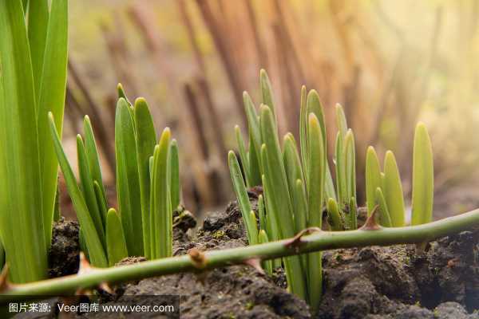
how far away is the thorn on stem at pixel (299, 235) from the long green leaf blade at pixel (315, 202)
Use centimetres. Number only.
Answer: 4.2
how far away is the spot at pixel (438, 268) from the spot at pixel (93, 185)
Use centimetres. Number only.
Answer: 17.7
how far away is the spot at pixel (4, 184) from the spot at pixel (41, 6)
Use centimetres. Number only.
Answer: 9.6
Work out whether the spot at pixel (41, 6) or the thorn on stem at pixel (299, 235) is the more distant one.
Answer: spot at pixel (41, 6)
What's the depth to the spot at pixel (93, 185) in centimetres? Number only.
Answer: 44.6
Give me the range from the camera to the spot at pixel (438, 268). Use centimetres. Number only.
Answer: 43.3
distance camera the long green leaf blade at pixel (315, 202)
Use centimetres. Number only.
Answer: 38.2
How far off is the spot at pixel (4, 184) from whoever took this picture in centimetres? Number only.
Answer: 42.9
